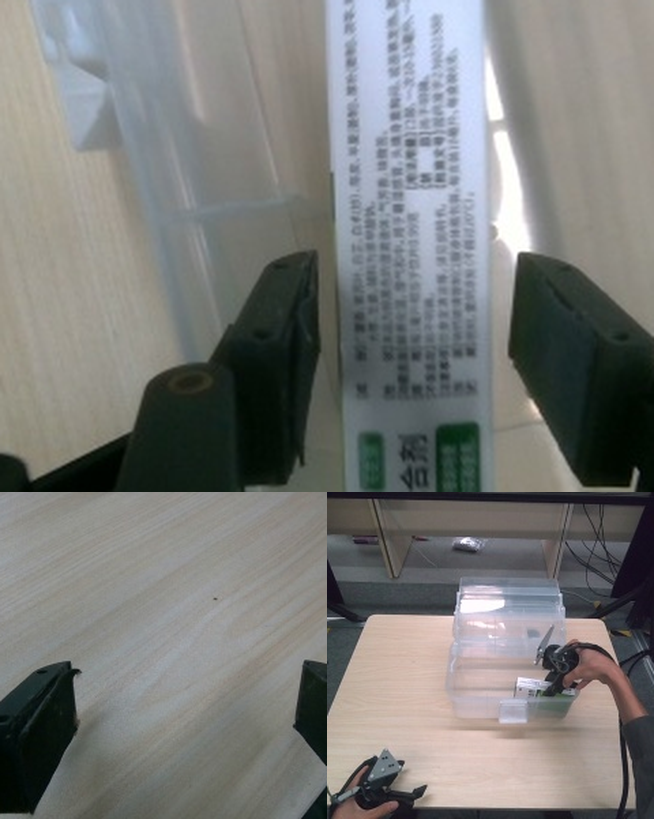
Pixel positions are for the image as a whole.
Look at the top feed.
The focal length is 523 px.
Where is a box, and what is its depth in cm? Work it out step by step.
Pixel: (413, 267)
Endpoints: (338, 260), (486, 253)
Apparent size = √((486 − 338)² + (260 − 253)²) = 148 px
Actual size ≈ 2.5 cm
Distance = focal length × actual size ÷ apparent size = 523 × 2.5 ÷ 148 = 8.8 cm
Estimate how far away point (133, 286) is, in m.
0.194
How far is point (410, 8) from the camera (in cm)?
8.5
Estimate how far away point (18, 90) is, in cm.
18.6
